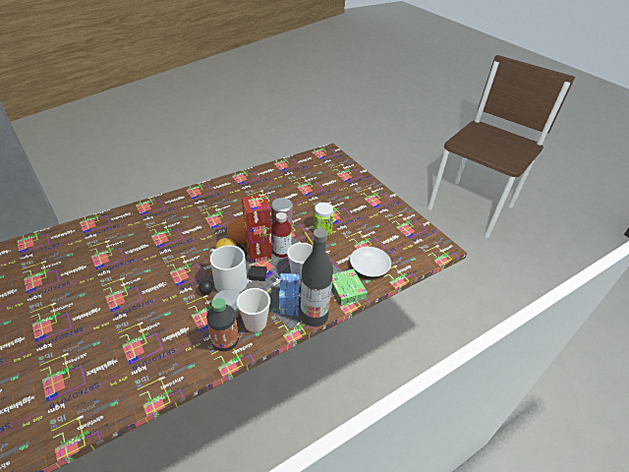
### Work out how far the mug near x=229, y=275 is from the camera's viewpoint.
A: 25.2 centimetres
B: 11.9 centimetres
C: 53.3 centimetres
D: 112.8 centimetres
D

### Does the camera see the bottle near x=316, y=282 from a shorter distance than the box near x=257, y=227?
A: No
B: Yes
B

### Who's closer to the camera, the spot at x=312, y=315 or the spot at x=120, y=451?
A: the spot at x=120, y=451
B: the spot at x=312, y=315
B

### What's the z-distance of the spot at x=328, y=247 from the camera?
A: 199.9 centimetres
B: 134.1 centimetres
B

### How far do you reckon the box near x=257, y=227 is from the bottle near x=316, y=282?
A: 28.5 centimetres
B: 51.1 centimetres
A

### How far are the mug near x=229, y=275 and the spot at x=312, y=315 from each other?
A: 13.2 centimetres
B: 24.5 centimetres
B

